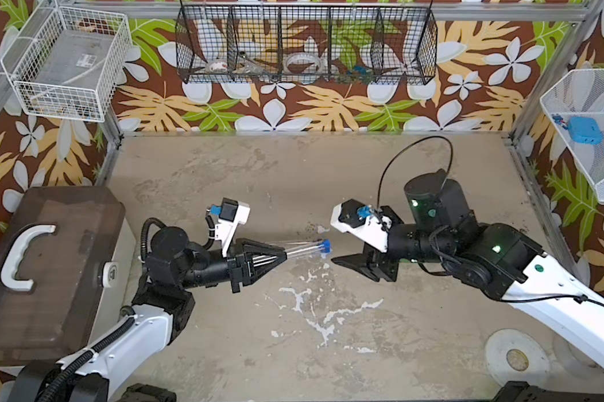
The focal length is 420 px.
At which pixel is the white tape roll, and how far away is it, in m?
(510, 355), 0.838 m
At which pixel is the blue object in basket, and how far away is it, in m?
(583, 129), 0.871 m
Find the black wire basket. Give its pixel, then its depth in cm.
(231, 37), 98.8 cm
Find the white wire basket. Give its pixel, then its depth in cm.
(68, 63), 87.2 cm
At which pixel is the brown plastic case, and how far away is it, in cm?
(38, 284), 72.2 cm
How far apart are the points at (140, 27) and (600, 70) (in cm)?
106.2
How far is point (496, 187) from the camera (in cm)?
111.5
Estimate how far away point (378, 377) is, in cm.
82.0
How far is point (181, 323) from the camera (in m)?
0.649
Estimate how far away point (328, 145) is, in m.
1.221
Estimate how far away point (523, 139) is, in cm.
124.7
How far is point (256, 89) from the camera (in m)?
1.150
